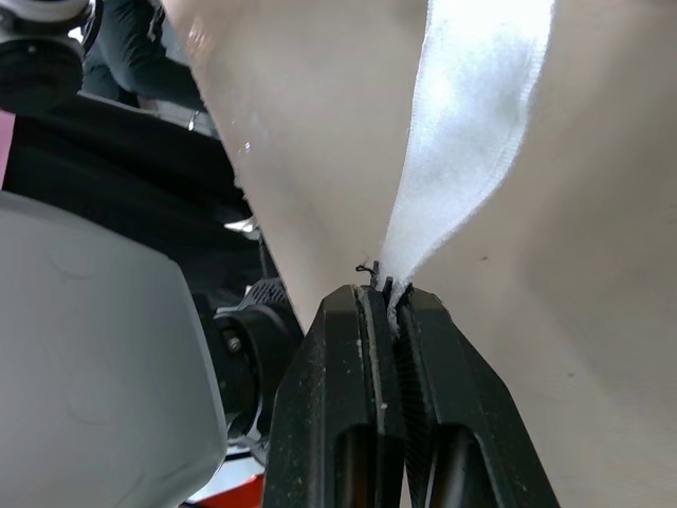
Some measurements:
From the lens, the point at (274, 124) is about 20.4 centimetres away.
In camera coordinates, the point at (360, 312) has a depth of 7.4 centimetres.
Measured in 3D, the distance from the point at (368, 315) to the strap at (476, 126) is 4.0 centimetres.
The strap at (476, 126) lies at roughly 7.5 centimetres from the camera.
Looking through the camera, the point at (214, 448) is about 18.9 centimetres away.
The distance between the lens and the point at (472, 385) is 6.3 centimetres.
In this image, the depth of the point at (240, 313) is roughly 26.0 centimetres.
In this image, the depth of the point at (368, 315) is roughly 7.3 centimetres.
